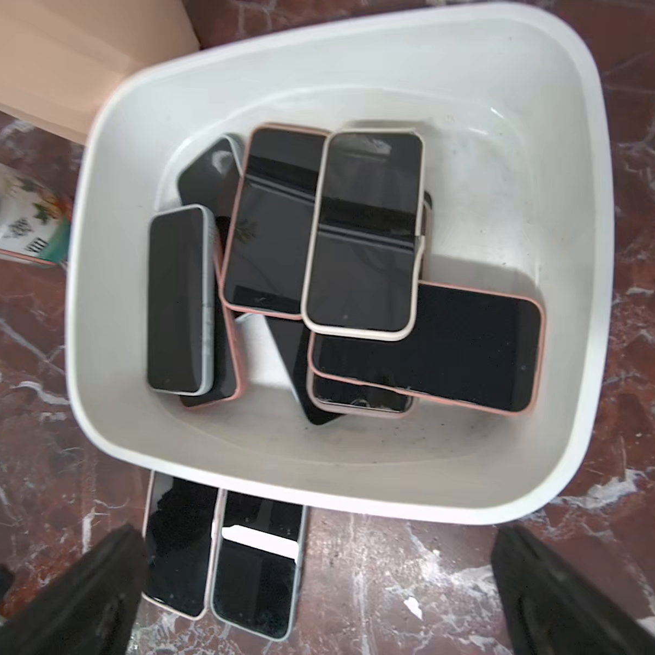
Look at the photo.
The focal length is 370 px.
In the gripper frame, the shallow white plastic storage box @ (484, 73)'s up/down displacement from the approach line is 12.1 centimeters up.
For alignment with the shallow white plastic storage box, the direction of travel is right.
Moving straight along its axis, the tool tip reaches the level of the pink-cased phone @ (321, 374) after 15.7 centimeters.
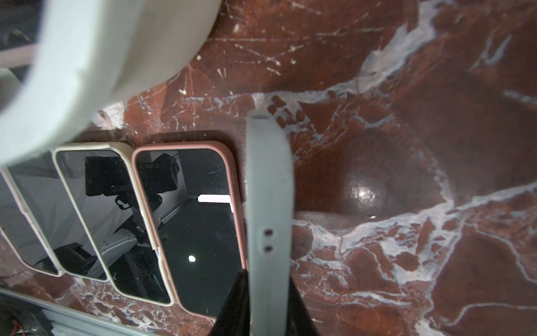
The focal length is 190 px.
In the gripper frame, the pink-cased phone @ (198, 145)'s up/down displacement from the approach line is 4.9 centimeters up.
For alignment with the pink-cased phone @ (198, 145), the direction of travel is left.
Moving straight along its axis, the tool tip reaches the level of the pink-cased phone @ (198, 145) after 4.5 centimeters.
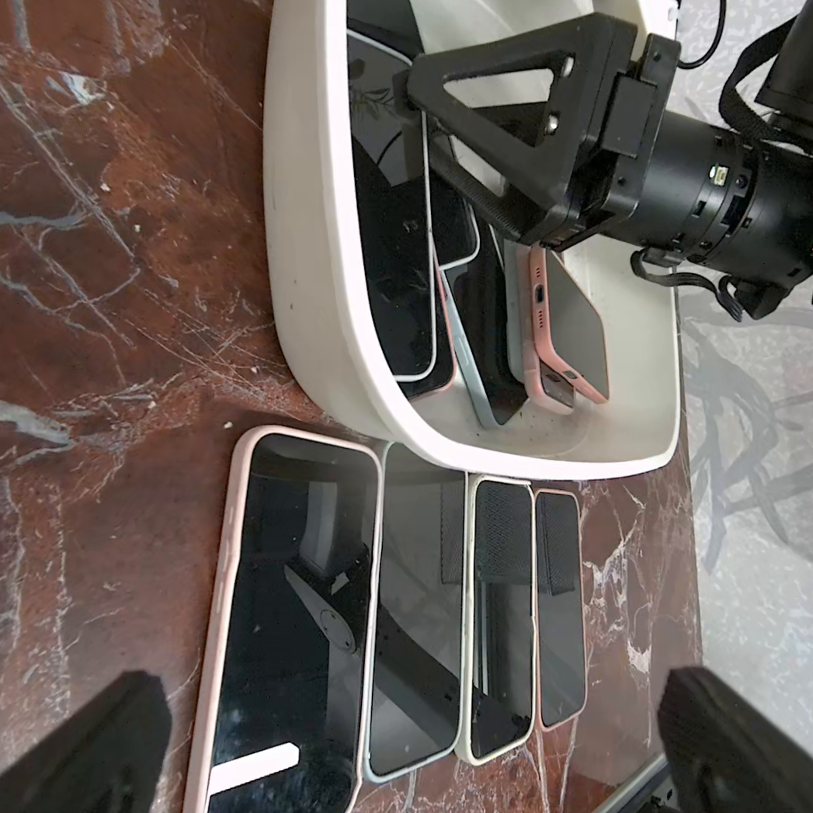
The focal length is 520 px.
For alignment with the pink-cased phone @ (547, 323), the direction of travel is right.
Moving straight along its axis, the tool tip reaches the level of the pink-cased phone @ (547, 323) after 24.5 centimeters.
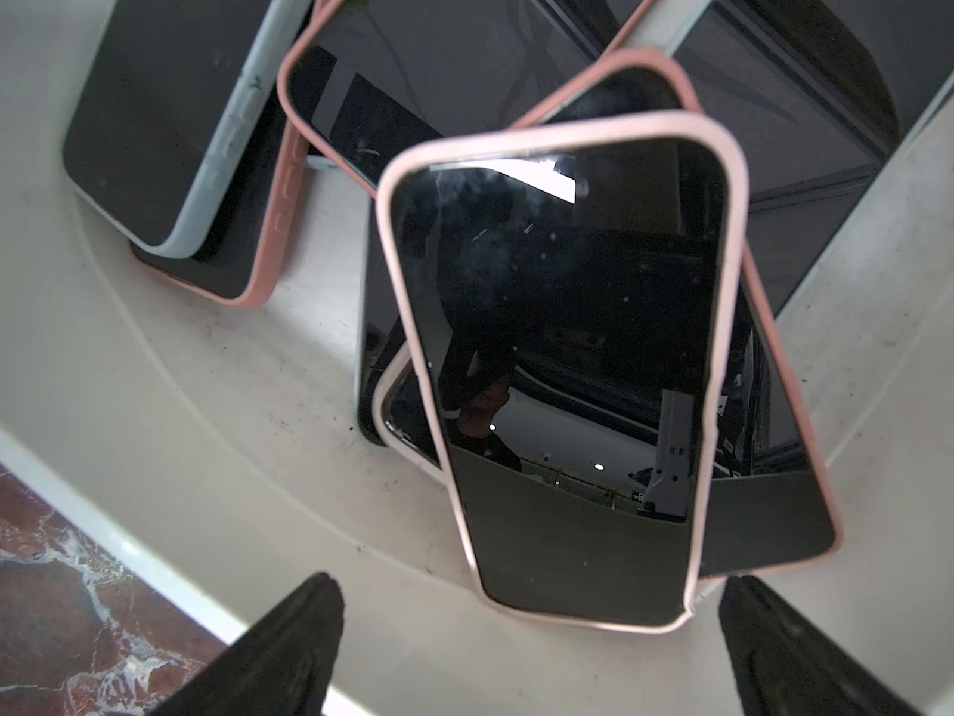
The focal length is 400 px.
For alignment with the pink-cased phone @ (672, 123), the direction of travel is right.
Moving straight along its axis, the tool tip reaches the level of the pink-cased phone @ (672, 123) after 1.9 centimeters.
